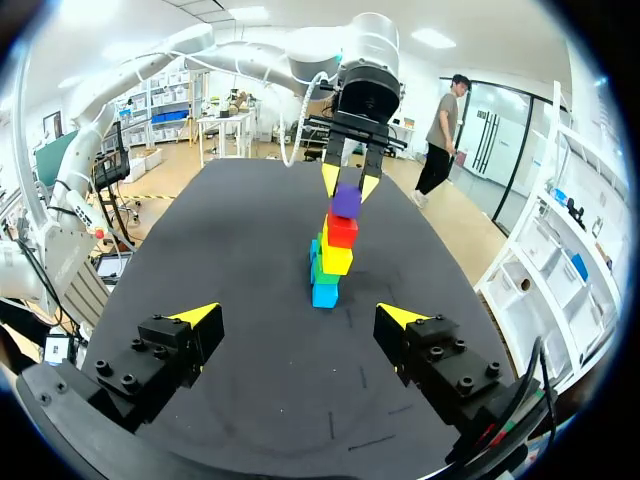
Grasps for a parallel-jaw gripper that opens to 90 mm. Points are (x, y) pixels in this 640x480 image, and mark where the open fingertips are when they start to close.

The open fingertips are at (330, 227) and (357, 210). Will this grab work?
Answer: Yes

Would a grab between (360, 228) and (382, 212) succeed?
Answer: No

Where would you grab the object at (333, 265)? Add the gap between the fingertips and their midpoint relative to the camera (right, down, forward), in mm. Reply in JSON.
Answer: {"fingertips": [[315, 211], [368, 224]], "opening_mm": 66, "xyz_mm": [43, -19, 250]}

